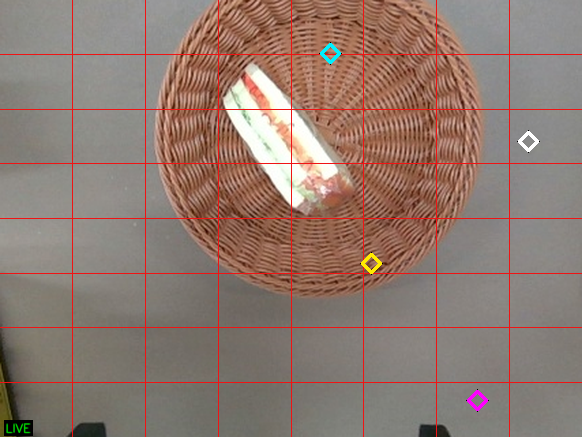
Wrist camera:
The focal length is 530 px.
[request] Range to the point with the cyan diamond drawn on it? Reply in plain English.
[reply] From where the picture was taken, the point with the cyan diamond drawn on it is about 19.6 in away.
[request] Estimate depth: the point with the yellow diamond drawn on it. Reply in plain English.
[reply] The camera's distance to the point with the yellow diamond drawn on it comes out to 20.3 in.
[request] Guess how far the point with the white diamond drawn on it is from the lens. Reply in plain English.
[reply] In camera coordinates, the point with the white diamond drawn on it has a depth of 20.6 in.
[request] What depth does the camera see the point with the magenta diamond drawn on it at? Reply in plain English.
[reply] The depth of the point with the magenta diamond drawn on it is 23.3 in.
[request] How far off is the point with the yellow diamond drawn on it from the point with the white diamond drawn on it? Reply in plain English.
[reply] The distance from the point with the white diamond drawn on it to the point with the yellow diamond drawn on it is 7.8 in.
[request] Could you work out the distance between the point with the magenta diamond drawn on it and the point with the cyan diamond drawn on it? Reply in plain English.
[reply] A straight line from the point with the magenta diamond drawn on it to the point with the cyan diamond drawn on it would be 16.3 in long.
